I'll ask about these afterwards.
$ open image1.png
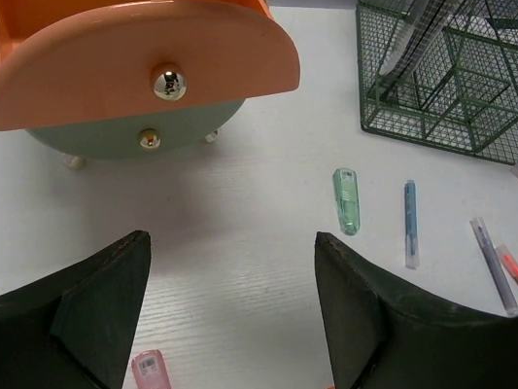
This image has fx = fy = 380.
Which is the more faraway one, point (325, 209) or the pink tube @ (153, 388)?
Point (325, 209).

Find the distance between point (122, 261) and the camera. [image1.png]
Approximately 12 cm.

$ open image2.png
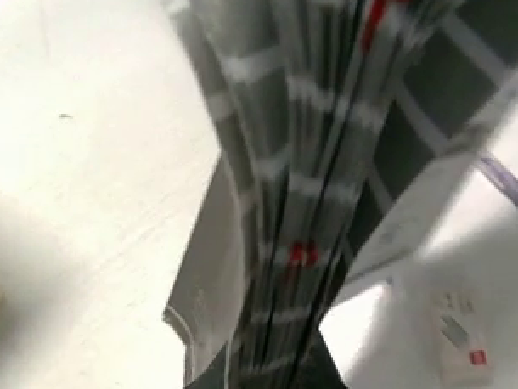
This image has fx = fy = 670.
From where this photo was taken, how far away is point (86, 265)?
Approximately 48 cm.

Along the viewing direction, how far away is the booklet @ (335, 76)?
Approximately 7 cm.

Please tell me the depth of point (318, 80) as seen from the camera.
Approximately 7 cm.

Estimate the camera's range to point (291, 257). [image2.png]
Approximately 7 cm.

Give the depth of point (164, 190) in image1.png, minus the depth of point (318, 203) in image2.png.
35 cm.

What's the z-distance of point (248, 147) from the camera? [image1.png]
Approximately 48 cm.

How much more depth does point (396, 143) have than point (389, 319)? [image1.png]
Approximately 47 cm.

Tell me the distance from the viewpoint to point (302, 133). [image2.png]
Approximately 7 cm.

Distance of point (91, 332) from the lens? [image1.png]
Approximately 9 cm.

